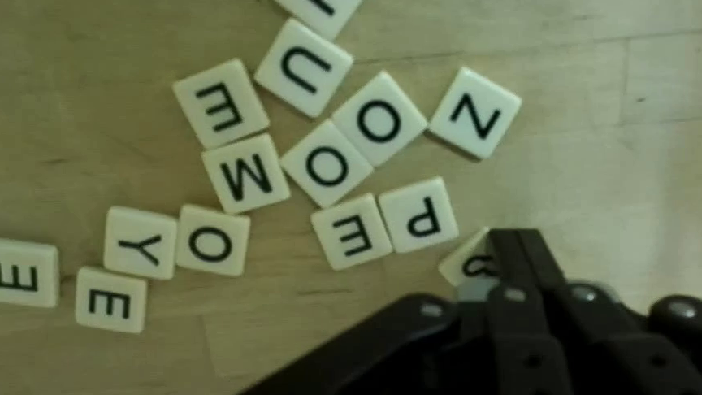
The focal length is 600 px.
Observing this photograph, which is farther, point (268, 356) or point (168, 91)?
point (268, 356)

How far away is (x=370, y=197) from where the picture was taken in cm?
16.5

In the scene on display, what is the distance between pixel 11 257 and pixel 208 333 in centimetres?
5.7

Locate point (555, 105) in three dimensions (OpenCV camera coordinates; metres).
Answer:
(0.055, -0.025, 0.156)

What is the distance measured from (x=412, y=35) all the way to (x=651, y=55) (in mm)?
63

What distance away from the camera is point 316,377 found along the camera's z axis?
0.10 metres

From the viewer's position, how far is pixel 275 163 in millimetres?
161

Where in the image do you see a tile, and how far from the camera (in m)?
[465,262], 0.174 m

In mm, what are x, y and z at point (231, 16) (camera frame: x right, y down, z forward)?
(-29, -45, 152)

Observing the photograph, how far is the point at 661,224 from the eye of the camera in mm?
167

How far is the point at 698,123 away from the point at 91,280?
0.17 metres

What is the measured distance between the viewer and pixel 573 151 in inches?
6.33

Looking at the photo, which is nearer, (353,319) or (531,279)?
(531,279)

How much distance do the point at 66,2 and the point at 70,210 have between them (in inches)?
2.18

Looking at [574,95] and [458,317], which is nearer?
[458,317]

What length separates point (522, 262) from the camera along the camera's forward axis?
0.14 meters

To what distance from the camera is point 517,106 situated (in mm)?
153

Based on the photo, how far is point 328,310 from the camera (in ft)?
0.59
